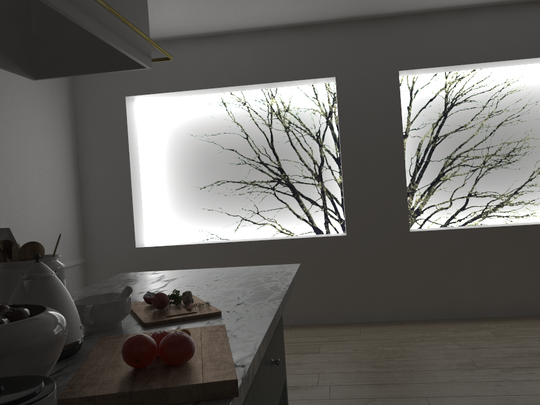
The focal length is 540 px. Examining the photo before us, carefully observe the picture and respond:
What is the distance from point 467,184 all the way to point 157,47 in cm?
357

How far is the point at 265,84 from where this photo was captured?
172 inches

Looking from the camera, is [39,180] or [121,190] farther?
[121,190]

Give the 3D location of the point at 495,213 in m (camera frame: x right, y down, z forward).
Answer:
(1.89, 0.09, 4.53)

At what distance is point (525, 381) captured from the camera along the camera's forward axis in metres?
2.81

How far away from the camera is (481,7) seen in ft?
13.5

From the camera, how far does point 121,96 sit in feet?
14.7

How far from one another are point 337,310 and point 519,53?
7.94 feet

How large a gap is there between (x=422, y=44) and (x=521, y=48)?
28.8 inches

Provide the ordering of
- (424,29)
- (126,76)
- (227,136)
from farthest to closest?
(227,136)
(126,76)
(424,29)

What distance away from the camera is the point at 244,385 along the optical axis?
1.01m

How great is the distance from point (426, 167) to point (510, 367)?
1.98 m

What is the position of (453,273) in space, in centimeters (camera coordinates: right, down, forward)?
(142, 55, 419)

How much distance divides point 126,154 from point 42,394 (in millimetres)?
3929

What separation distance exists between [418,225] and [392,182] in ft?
2.00

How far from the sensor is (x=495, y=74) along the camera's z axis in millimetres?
4507

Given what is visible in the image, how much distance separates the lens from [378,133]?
13.9 feet

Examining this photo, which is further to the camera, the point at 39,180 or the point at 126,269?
the point at 126,269

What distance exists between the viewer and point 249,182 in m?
4.79

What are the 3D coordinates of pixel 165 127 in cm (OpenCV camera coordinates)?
(-95, -67, 487)

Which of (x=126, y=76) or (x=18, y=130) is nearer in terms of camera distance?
(x=18, y=130)

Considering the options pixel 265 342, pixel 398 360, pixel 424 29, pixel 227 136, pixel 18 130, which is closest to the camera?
pixel 265 342

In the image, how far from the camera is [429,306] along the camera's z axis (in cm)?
422
